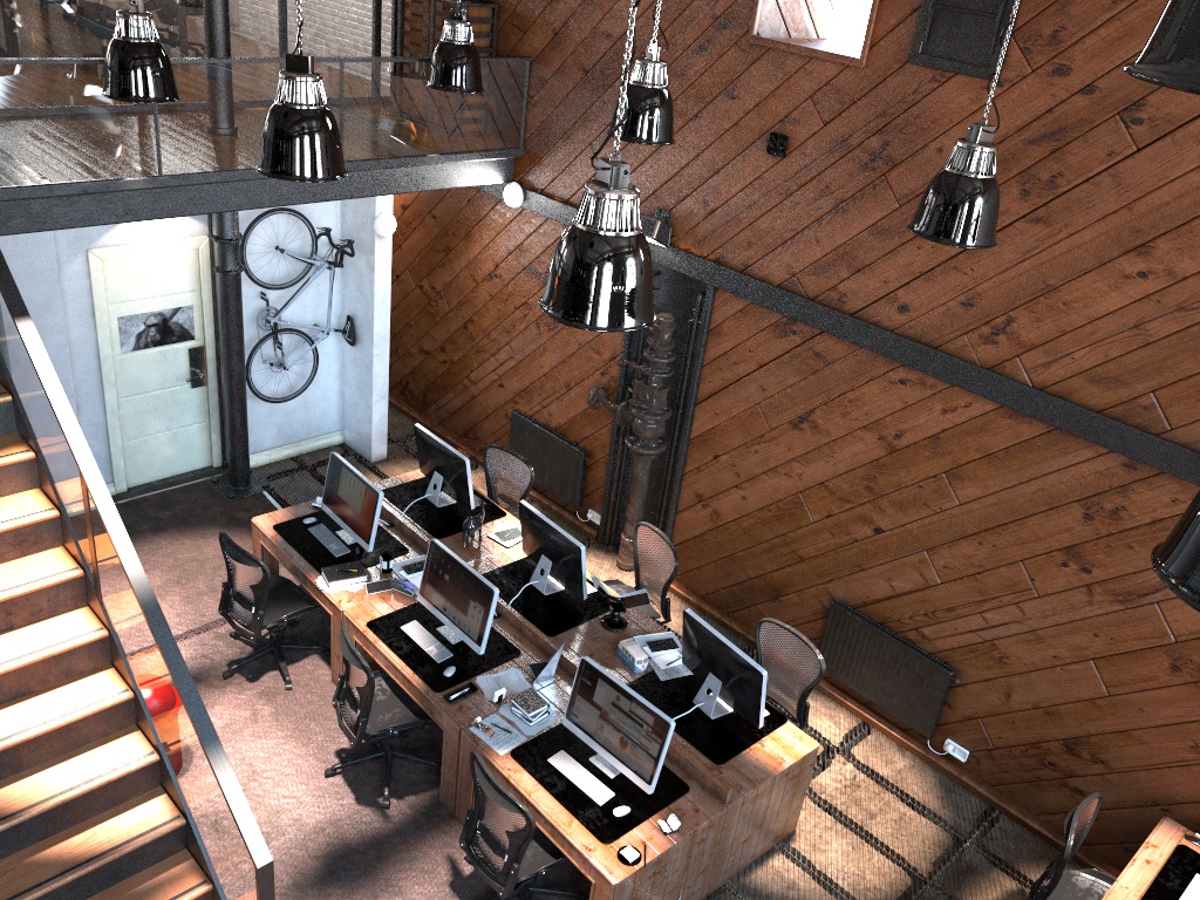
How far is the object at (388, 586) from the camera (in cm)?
726.6
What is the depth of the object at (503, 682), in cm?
656.6
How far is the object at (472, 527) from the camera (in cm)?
789.9
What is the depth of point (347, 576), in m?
7.277
